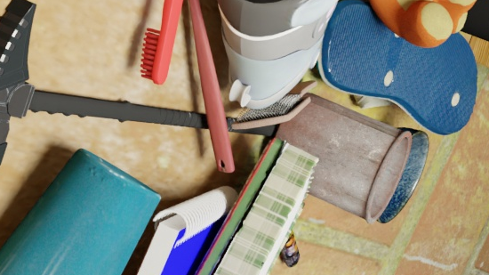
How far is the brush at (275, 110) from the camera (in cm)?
68.1
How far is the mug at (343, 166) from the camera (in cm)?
76.0
